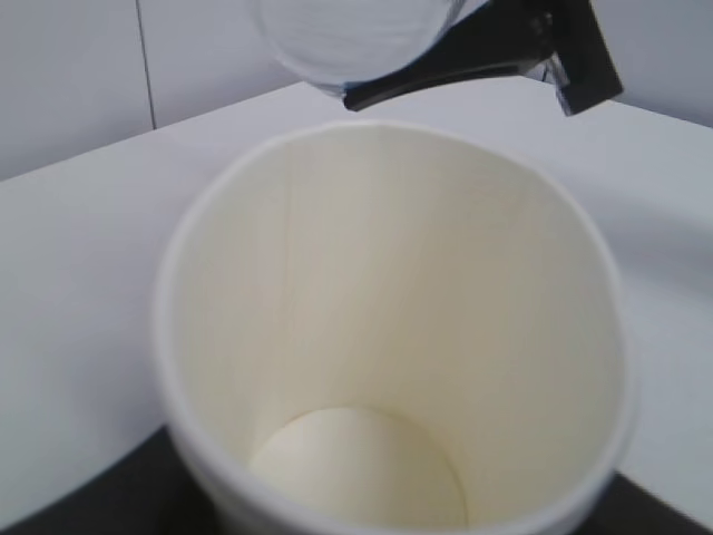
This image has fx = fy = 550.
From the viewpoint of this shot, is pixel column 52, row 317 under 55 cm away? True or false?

true

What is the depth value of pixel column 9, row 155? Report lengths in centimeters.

Roughly 34.5 cm from the viewpoint.

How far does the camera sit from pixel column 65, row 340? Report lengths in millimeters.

The depth is 233 mm.

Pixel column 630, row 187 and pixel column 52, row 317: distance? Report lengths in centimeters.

About 39.3 cm apart.

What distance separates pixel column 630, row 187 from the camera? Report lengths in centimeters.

The depth is 42.1 cm.

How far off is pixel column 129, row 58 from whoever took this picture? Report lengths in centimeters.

It's roughly 39.0 cm from the lens.

